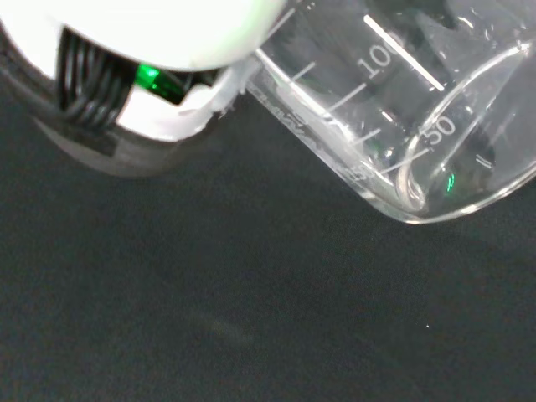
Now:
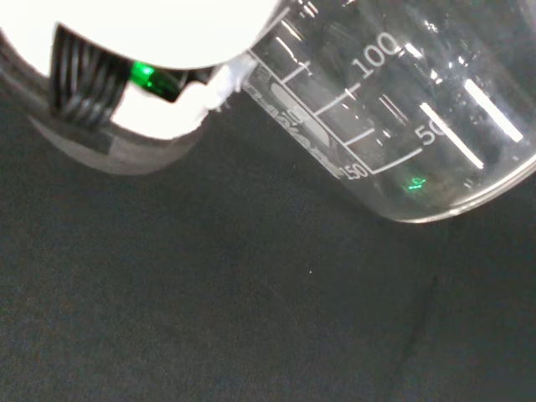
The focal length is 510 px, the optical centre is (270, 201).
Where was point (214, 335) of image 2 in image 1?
out of view
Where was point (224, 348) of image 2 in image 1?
out of view
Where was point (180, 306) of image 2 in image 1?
[269, 378]
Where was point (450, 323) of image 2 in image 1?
out of view
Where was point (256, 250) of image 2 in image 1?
[351, 305]
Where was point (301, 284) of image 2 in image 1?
[417, 343]
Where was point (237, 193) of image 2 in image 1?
[317, 241]
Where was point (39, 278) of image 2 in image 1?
[115, 353]
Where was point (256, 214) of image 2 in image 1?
[344, 262]
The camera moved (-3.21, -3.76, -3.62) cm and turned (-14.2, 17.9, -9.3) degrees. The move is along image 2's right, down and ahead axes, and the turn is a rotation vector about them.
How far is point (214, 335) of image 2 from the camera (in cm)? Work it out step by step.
Match in image 1: out of view, so can't triangulate
Estimated depth ≈ 26.0 cm
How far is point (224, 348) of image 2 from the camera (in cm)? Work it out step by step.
Match in image 1: out of view, so can't triangulate
Estimated depth ≈ 26.2 cm
